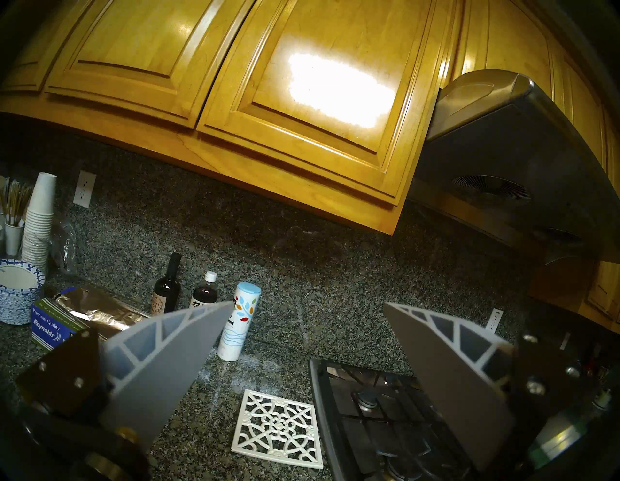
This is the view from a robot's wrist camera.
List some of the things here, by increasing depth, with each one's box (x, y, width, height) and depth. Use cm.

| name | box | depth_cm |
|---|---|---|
| wooden cabinet | [197, 0, 261, 205] | 42.2 |
| white decorative trivet | [231, 389, 92, 80] | 42.5 |
| black gas stove | [309, 359, 168, 122] | 50.5 |
| white salt canister | [217, 282, 44, 79] | 60.4 |
| dark glass bottle | [150, 252, 31, 63] | 63.3 |
| dark glass bottle | [190, 271, 27, 36] | 63.3 |
| white electrical outlet | [73, 170, 23, 39] | 63.5 |
| white electrical outlet | [486, 308, 18, 25] | 90.2 |

